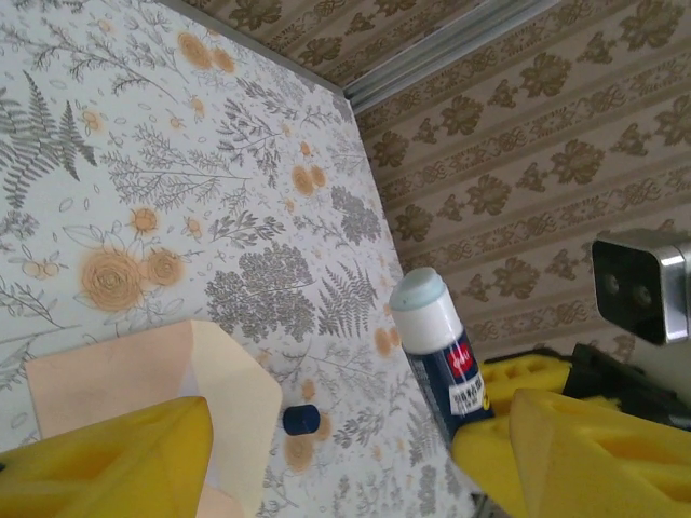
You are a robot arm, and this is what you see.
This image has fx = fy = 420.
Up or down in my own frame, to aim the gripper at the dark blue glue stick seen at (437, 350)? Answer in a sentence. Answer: In the end effector's frame, the vertical direction toward the dark blue glue stick seen at (437, 350) is down.
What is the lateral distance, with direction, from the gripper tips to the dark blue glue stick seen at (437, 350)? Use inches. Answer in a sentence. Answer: The arm's lateral step to align the jaws with the dark blue glue stick seen at (437, 350) is 1.2 in right.
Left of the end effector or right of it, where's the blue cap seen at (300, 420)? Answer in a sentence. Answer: Horizontally, the blue cap seen at (300, 420) is offset from the gripper to the left.
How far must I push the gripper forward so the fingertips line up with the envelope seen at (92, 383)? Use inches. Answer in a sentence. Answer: Measured along the approach axis, the fingertips are short of the envelope seen at (92, 383) by 5.0 in.
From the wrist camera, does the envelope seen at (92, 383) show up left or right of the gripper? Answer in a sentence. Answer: To bring the tool in line with the envelope seen at (92, 383), nudge it left.
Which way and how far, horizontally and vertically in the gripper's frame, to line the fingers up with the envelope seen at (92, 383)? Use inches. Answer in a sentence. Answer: To center the envelope seen at (92, 383) on the tool axis, the gripper moves 6.3 in left and 4.2 in down.
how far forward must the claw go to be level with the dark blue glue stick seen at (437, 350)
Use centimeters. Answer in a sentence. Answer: The axial distance from the jaws to the dark blue glue stick seen at (437, 350) is 5.4 cm.
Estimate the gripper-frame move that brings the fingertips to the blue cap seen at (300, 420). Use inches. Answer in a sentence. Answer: Measured from the fingertips in the gripper frame, the blue cap seen at (300, 420) lies 1.8 in left, 8.5 in down and 7.9 in forward.
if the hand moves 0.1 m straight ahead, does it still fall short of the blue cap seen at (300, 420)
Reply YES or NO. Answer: YES.
